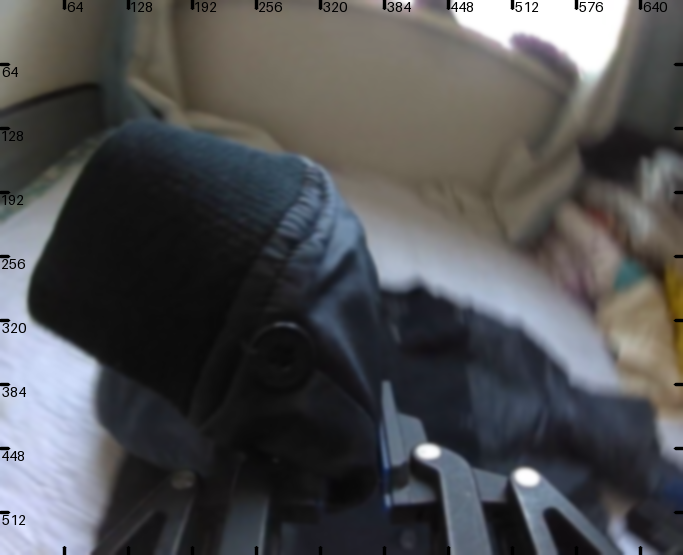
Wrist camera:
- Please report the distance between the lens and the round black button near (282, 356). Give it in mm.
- 56 mm
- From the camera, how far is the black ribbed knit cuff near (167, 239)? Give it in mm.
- 56 mm
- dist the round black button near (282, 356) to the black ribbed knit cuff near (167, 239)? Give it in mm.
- 32 mm
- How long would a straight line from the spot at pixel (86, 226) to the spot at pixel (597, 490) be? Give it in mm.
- 445 mm
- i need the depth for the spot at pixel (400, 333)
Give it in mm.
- 390 mm
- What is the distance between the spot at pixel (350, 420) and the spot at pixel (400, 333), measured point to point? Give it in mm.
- 335 mm
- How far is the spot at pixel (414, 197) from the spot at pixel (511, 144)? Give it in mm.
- 356 mm
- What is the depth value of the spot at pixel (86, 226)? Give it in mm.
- 56 mm
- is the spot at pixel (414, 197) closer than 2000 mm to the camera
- Yes
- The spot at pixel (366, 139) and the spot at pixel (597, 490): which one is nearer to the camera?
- The spot at pixel (597, 490)
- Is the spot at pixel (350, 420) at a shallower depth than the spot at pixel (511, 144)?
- Yes
